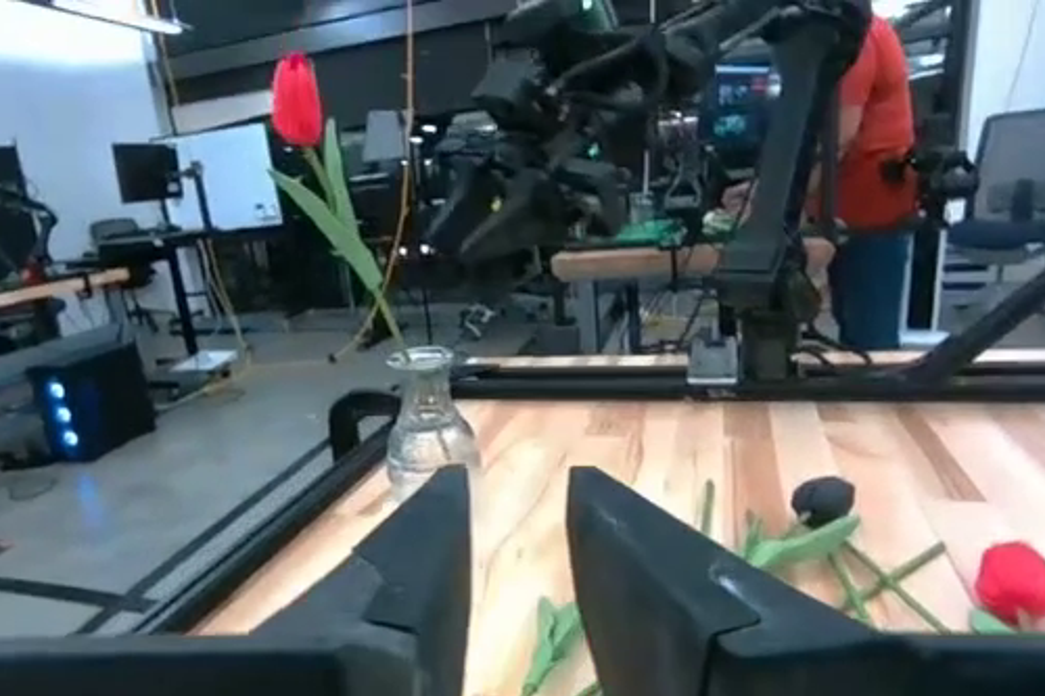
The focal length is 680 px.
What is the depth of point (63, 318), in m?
3.721
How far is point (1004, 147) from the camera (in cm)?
349.7
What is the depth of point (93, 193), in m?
4.804
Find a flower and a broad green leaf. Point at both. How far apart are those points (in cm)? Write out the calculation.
Flower: pixel (297, 111), depth ≈ 39.6 cm
Broad green leaf: pixel (809, 546), depth ≈ 41.0 cm
Offset across the image ≈ 40.3 cm
Depth offset = 41.0 - 39.6 = 1.4 cm
Total distance = √(offset across the image² + depth offset²) = √(40.3² + 1.4²) = 40.3 cm
